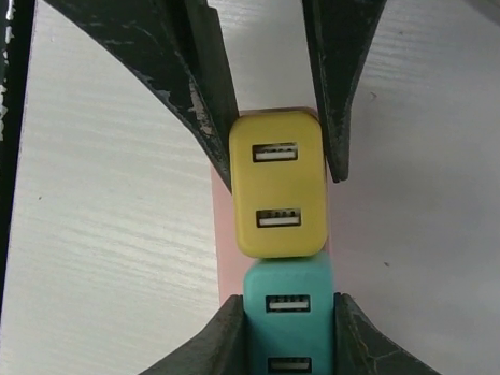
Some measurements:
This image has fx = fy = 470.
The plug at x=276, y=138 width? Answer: 2.6 centimetres
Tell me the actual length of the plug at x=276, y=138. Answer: 3.9 centimetres
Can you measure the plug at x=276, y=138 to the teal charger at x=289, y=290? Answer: 4.2 centimetres
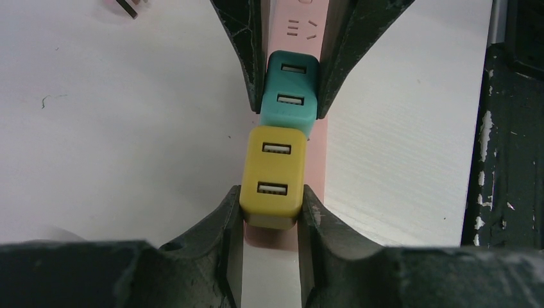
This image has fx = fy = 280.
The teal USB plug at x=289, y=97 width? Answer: 2.4 centimetres
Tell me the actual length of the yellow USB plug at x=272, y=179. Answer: 4.3 centimetres
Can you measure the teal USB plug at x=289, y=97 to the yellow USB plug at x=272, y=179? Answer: 3.9 centimetres
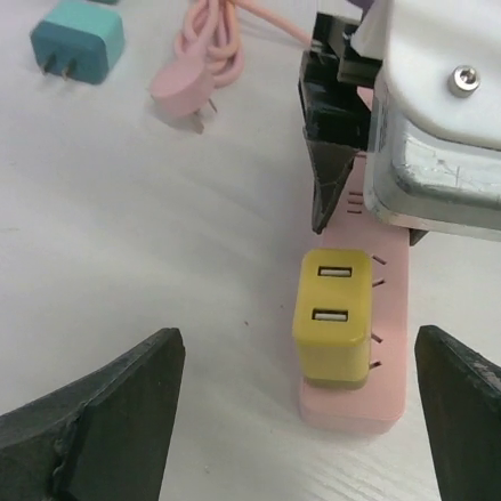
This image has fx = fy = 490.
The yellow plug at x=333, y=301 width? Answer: 2.6 centimetres
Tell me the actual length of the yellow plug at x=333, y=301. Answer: 5.3 centimetres
